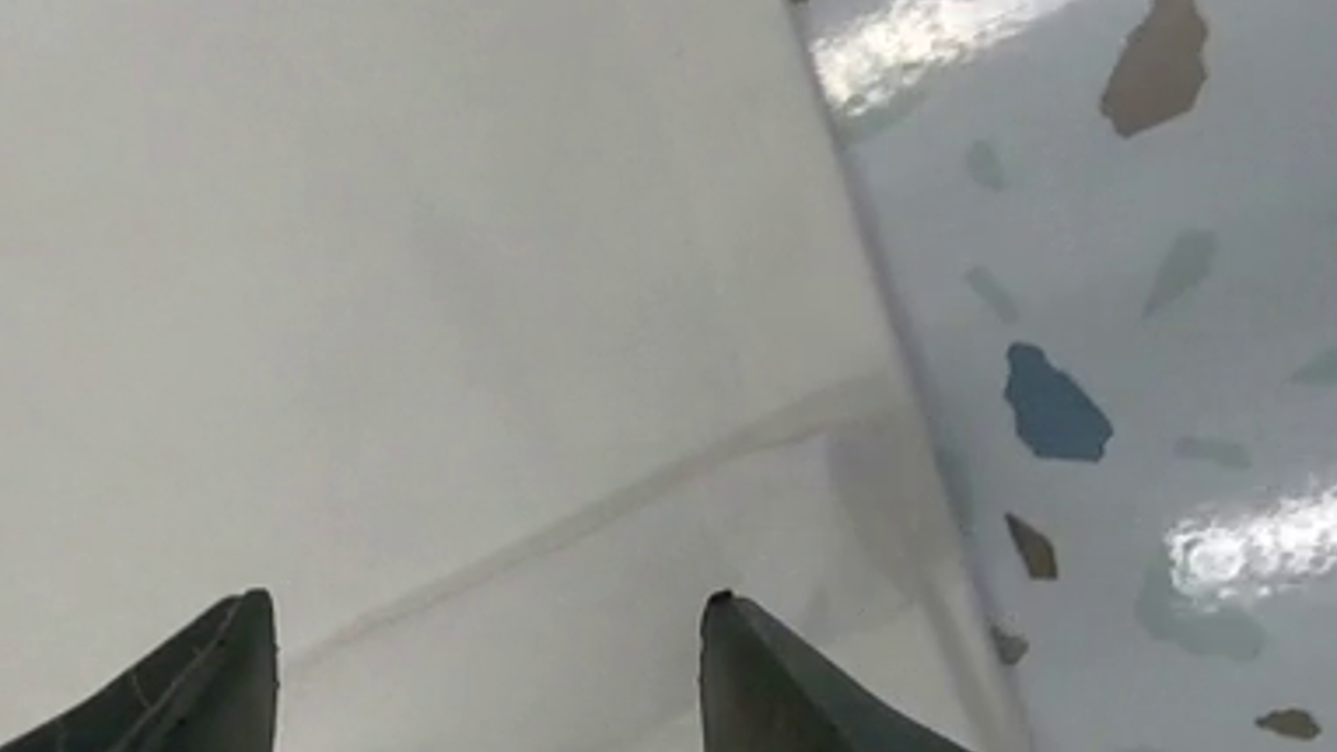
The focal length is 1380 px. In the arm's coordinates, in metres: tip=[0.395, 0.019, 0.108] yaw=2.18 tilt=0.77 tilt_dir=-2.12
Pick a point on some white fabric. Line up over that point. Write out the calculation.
White fabric: pixel (225, 50)
Spot straight below the gripper: (692, 474)
Gap right in the picture ≈ -0.087 m
Gap up in the picture ≈ 0.073 m
Picture right, in the arm's axes = (cos(yaw), sin(yaw)) = (cos(2.18), sin(2.18)) = (-0.572, 0.820)
Picture up, in the arm's axes = (-sin(yaw), cos(yaw)) = (-0.820, -0.572)
Move = gap right · picture right + gap up · picture up = -0.087 · (-0.572, 0.820) + 0.073 · (-0.820, -0.572) = (-0.010, -0.113) m
Goal = tip + move = (0.395, 0.019) + (-0.010, -0.113) = (0.385, -0.094) m
Distance to move = √((-0.010)² + (-0.113)²) = 0.113 m
Lined up before moving (within 0.02 m)? 0.113 ≥ 0.02, so no
